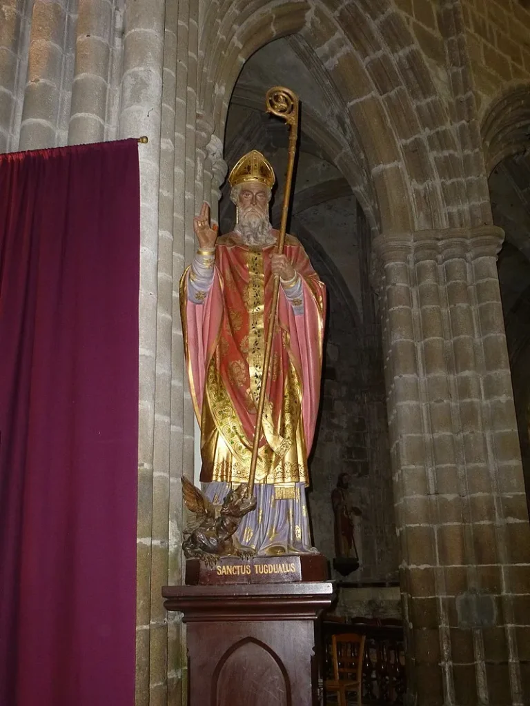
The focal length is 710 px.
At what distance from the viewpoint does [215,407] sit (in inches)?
152

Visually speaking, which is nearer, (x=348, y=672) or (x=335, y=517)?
(x=348, y=672)

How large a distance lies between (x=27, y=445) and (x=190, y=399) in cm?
108

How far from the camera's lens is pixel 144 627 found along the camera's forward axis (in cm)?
351

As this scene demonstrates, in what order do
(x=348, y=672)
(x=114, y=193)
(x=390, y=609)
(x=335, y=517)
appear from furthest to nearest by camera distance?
(x=335, y=517) > (x=390, y=609) > (x=348, y=672) > (x=114, y=193)

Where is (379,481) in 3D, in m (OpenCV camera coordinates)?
(2.18, 2.45, 13.58)

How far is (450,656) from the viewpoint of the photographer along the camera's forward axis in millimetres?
6379

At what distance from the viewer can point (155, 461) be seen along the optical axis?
3.87 m

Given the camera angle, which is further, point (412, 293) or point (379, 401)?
point (379, 401)

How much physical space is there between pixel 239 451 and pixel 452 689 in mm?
3927

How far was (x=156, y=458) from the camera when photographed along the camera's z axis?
3881 mm

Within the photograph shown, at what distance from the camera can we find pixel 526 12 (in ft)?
31.5

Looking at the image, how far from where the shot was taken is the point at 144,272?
13.1 feet

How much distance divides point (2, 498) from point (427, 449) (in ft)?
14.8

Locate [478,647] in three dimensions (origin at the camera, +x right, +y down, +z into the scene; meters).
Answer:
(1.90, 2.63, 6.36)

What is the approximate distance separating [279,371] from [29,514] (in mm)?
1488

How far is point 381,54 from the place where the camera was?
8062mm

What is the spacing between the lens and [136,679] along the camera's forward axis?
3400 millimetres

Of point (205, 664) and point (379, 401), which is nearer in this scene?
point (205, 664)

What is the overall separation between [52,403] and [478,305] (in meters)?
5.05

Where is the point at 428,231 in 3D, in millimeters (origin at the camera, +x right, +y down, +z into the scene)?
(1756, -1305, 7648)

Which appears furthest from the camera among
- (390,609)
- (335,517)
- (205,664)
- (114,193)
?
(335,517)

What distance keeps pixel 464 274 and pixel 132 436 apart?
4.97 meters
